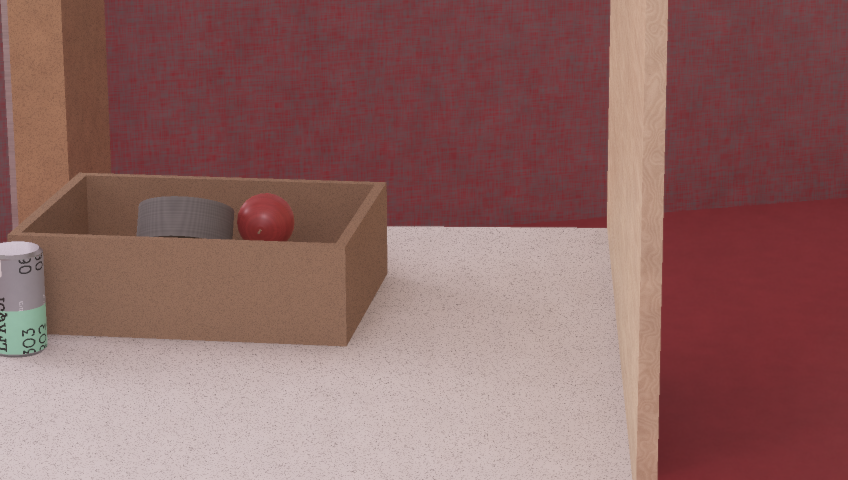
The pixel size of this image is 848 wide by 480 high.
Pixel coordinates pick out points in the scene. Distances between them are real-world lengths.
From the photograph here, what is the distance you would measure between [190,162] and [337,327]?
10.310 feet

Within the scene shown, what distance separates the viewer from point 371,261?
2.966m

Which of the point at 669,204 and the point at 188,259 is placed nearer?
the point at 188,259

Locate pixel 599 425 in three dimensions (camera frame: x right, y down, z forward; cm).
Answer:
(18.5, 19.5, 255.6)

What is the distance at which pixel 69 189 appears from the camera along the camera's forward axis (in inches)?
119.49

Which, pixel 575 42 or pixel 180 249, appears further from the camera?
pixel 575 42

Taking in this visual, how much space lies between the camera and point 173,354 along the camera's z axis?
2791 mm

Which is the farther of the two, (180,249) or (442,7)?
(442,7)

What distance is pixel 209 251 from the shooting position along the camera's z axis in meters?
2.802

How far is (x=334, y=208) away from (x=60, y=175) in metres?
1.619

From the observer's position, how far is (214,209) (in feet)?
9.387

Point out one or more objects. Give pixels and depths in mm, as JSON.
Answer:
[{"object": "can", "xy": [22, 300], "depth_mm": 2763}]

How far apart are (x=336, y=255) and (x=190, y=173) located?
124.59 inches

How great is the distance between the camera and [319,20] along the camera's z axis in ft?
19.342

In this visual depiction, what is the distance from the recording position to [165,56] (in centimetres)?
581.3

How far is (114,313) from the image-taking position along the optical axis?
9.316 feet

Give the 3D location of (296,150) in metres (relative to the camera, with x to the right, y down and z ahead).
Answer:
(-0.313, -0.220, 5.965)

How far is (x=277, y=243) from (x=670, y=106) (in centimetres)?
353.0
